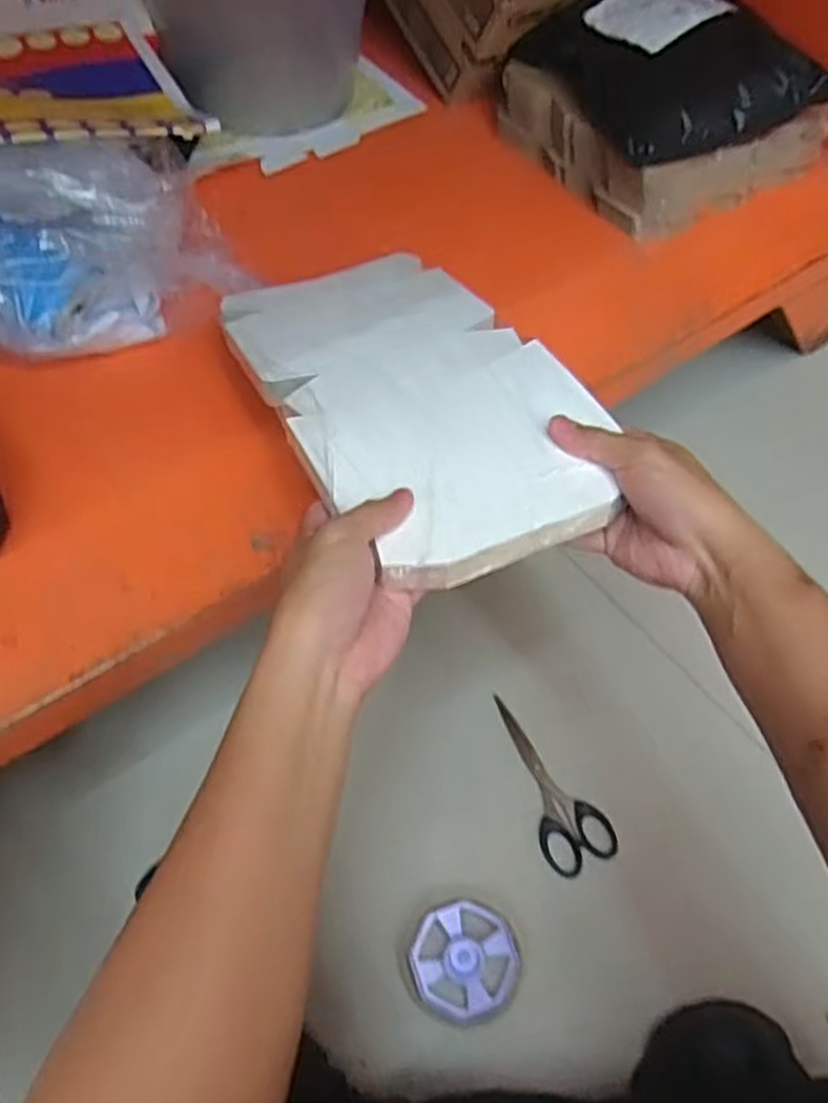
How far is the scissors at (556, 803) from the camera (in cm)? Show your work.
Edge pixels: (493, 700), (617, 838)
True size parallel to the image plane: about 15.0 cm
Size in the image = sqrt((617 - 493)^2 + (838 - 700)^2) = 186 px
Focal length: about 820 px
Distance from the camera = focal length * true size / size in the image = 820 * 15.0 / 186 = 66.1 cm
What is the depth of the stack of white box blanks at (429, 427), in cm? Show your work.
Edge pixels: (350, 267), (527, 556)
True size parallel to the image plane: about 22.8 cm
Size in the image = sqrt((527 - 350)^2 + (556 - 267)^2) = 339 px
Distance from the camera = focal length * true size / size in the image = 820 * 22.8 / 339 = 55.2 cm
